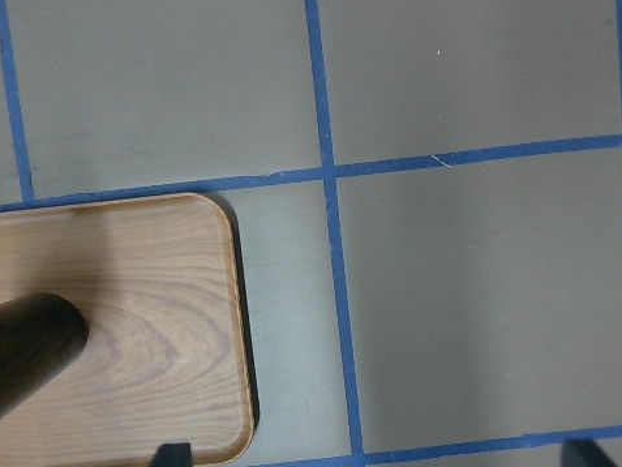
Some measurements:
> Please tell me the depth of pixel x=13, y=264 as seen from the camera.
around 0.498 m
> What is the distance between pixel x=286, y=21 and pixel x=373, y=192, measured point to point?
around 0.151 m
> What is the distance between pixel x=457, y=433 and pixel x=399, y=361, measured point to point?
around 0.078 m
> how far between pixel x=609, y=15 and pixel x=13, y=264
around 0.517 m
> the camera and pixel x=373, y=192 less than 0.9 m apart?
yes
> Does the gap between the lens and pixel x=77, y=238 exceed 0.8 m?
no
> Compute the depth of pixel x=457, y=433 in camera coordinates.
around 0.502 m
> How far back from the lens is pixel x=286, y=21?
around 0.479 m
